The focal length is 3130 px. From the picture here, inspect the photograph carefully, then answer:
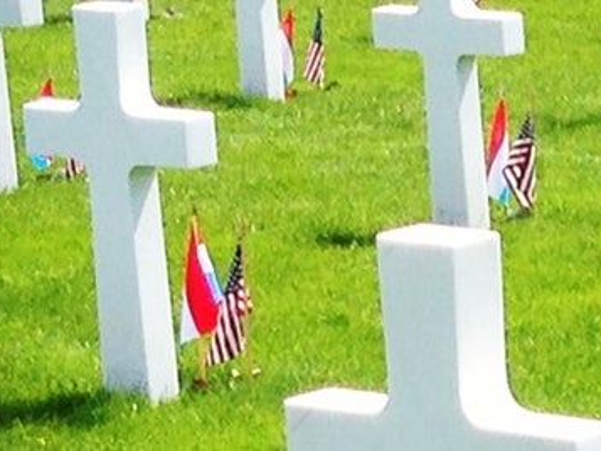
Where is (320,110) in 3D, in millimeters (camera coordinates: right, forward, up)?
(117, 18147, 668)

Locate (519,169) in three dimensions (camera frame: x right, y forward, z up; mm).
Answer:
(1019, 14576, 263)

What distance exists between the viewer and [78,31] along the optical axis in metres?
11.4

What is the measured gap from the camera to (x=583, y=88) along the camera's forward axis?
1886 centimetres

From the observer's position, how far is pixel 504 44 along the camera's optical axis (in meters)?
13.9

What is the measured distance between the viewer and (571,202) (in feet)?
49.1

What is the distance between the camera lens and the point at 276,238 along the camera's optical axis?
14.3 meters

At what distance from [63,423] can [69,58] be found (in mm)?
9281

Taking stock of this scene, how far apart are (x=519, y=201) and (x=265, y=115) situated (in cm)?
360

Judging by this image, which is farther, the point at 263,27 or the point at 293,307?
the point at 263,27

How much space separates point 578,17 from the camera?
2207cm

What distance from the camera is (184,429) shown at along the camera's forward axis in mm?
10801

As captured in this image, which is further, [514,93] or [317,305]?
[514,93]

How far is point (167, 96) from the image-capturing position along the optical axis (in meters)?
18.7

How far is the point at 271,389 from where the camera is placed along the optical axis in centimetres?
1127

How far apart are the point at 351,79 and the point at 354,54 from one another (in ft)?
3.40

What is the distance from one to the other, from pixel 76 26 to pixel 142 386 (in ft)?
4.37

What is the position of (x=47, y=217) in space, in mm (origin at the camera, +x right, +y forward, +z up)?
(-1204, 15002, 36)

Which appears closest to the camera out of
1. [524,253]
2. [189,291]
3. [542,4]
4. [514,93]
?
[189,291]

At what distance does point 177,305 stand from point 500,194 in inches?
94.1

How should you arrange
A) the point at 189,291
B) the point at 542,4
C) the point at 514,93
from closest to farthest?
the point at 189,291 → the point at 514,93 → the point at 542,4

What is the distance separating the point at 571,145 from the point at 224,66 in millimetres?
3777
